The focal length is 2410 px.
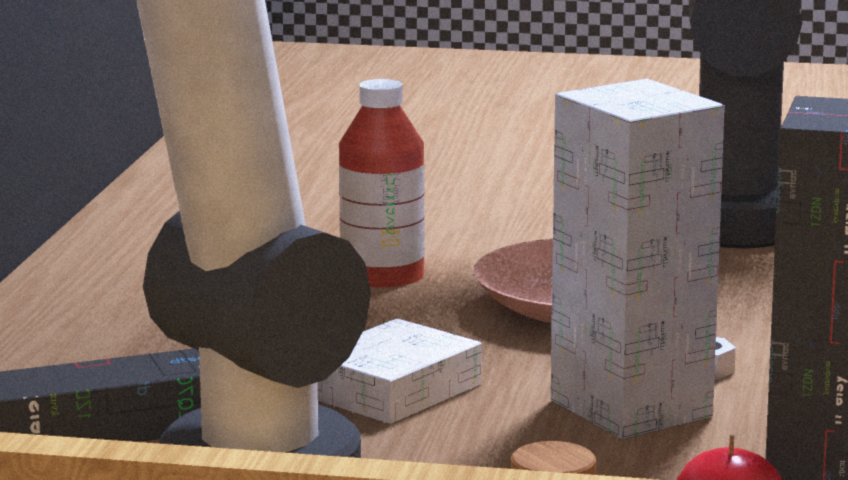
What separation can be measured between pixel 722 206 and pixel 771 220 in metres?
0.038

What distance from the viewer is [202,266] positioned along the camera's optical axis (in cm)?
128.1

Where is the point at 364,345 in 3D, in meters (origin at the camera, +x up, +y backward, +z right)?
(-0.065, -1.490, -0.037)

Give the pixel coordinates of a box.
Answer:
[635, 255]

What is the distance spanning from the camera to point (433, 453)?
1.399 metres

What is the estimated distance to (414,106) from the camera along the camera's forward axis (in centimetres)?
216.8

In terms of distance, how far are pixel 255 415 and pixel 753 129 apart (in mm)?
594

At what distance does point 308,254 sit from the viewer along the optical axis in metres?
1.271

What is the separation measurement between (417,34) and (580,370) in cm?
99.0

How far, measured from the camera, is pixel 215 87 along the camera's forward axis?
4.030ft

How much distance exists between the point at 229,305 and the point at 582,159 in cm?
25.4

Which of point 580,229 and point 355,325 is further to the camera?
point 580,229

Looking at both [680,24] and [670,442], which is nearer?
[670,442]

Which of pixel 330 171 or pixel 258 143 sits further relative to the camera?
pixel 330 171

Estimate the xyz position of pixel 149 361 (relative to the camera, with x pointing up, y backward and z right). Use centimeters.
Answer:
(-7.3, -144.1, -16.4)

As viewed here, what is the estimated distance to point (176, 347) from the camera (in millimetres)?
1570

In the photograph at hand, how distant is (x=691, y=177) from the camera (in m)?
1.394

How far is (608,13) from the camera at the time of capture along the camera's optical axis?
7.695 feet
